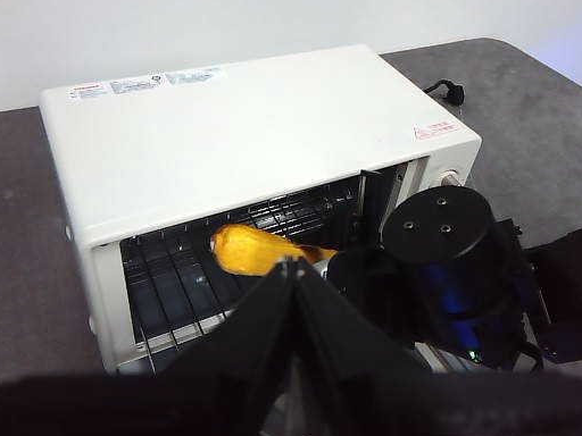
Q: What's the distance between the gripper's fingertips and the corn at pixel (x=247, y=249)? I need it in centimetres. Digits only.
A: 32.7
